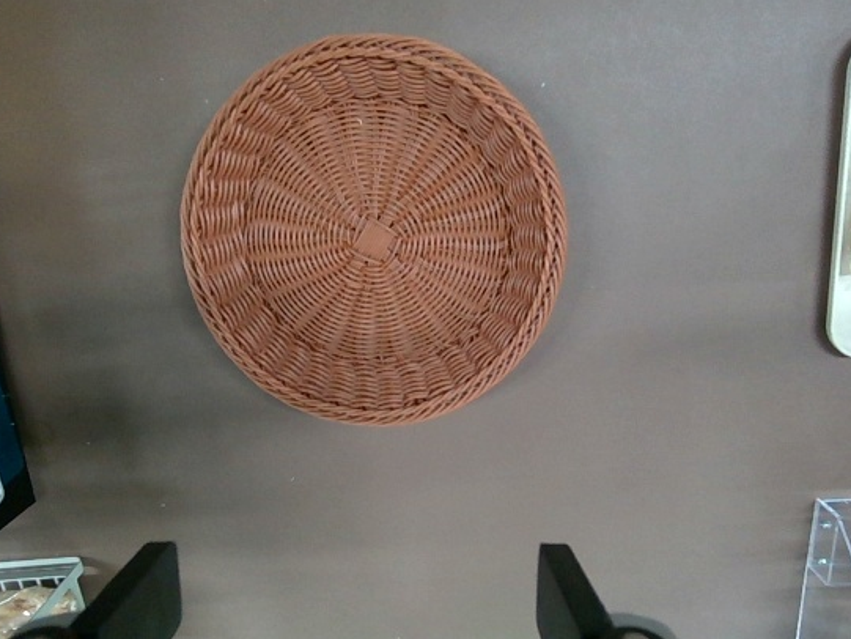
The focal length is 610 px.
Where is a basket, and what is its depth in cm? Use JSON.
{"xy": [375, 203], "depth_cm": 49.5}
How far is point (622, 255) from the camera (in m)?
0.509
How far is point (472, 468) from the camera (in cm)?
57.4
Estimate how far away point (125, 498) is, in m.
0.597
